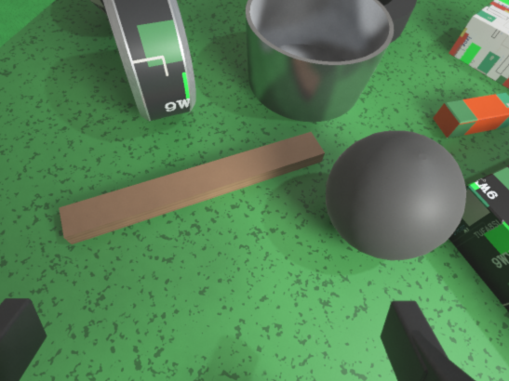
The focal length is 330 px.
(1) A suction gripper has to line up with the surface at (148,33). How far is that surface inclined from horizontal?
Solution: 48°.
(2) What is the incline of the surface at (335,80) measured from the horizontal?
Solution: 86°.
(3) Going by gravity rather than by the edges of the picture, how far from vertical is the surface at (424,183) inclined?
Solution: 67°.
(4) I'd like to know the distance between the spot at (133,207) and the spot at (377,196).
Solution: 12.8 cm.
